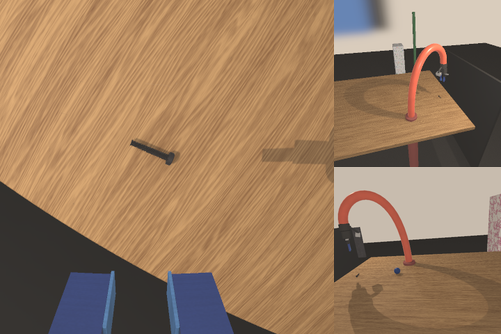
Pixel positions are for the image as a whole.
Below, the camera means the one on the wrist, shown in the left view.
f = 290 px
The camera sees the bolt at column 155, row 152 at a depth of 24.5 centimeters.
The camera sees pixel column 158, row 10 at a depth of 22.3 centimeters.
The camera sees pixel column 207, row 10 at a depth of 22.5 centimeters.
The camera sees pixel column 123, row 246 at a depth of 27.4 centimeters.
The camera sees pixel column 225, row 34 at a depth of 23.1 centimeters.
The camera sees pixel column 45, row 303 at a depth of 32.3 centimeters.
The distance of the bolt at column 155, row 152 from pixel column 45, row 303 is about 24.9 centimeters.
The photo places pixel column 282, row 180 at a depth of 26.8 centimeters.
